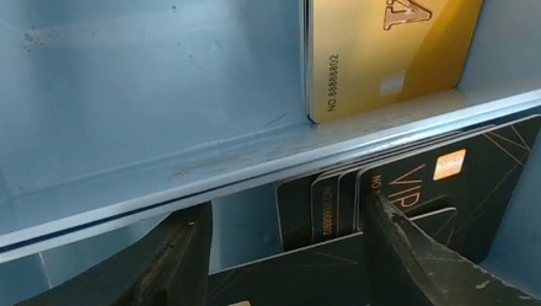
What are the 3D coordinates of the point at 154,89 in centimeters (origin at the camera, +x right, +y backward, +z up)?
(-4.0, -18.6, 2.2)

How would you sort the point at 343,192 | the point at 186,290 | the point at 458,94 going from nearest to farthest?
the point at 186,290, the point at 343,192, the point at 458,94

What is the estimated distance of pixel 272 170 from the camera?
12.6cm

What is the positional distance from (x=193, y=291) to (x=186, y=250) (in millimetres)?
14

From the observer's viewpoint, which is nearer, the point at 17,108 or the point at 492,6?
the point at 492,6

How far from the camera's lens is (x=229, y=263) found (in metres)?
0.194

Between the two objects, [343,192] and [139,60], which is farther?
[139,60]

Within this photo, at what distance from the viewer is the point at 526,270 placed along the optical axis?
0.172m

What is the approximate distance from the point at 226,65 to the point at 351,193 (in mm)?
72

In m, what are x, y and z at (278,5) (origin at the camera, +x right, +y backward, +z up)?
(0.003, -0.189, 0.053)

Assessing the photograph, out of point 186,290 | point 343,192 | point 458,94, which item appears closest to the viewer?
point 186,290

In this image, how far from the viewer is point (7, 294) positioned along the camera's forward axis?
16.1cm

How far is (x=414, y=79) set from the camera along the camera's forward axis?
0.176 m

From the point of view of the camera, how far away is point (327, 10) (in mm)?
145

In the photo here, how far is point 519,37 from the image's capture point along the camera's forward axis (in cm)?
14.7

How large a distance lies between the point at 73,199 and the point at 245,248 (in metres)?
0.071

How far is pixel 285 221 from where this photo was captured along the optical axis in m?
0.149

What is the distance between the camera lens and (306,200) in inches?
5.62

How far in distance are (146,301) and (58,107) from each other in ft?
0.390

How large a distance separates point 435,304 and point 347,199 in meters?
0.071

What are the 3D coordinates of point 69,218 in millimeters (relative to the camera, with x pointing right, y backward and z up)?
(-44, -118, -14)

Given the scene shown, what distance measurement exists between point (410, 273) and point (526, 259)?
0.330ft
